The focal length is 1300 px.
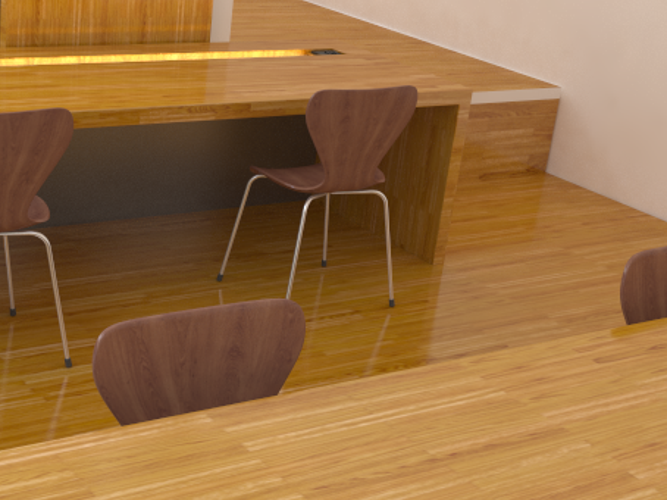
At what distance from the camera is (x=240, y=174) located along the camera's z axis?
476cm

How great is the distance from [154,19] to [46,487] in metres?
2.96

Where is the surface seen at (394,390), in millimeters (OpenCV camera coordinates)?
(96, 223, 2068)

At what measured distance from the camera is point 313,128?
366cm

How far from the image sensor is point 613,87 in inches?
215

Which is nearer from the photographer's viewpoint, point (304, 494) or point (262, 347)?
point (304, 494)

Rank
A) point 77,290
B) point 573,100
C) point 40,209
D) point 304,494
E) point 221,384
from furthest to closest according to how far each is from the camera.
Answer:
point 573,100
point 77,290
point 40,209
point 221,384
point 304,494

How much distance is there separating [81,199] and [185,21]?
70cm

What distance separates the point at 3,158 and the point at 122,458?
1.49m

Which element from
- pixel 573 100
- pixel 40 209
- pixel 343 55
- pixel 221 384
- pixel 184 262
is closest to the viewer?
pixel 221 384

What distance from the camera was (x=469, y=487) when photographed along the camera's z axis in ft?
5.91

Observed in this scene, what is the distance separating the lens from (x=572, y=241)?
4895mm

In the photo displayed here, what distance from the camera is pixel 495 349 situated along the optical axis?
3.84m

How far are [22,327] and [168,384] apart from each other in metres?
1.65

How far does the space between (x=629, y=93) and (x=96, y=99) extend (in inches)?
101

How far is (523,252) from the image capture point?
15.5ft

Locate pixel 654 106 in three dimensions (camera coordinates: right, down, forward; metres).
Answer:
(1.26, -0.56, 5.30)

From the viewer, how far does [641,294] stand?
2614 millimetres

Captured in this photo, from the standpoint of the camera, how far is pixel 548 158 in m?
5.78

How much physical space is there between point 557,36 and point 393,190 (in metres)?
1.48

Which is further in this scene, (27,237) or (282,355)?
(27,237)

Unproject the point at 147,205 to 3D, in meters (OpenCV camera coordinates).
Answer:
(-0.65, -0.16, 4.57)

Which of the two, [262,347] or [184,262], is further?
[184,262]
